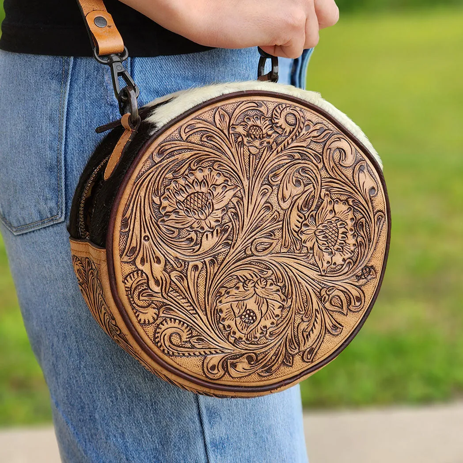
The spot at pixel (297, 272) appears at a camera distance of 0.697 meters.
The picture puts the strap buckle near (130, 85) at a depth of 0.668 meters.
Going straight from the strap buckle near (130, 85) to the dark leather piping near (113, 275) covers 0.132 meters.
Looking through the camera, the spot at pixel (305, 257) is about 0.700 meters away.
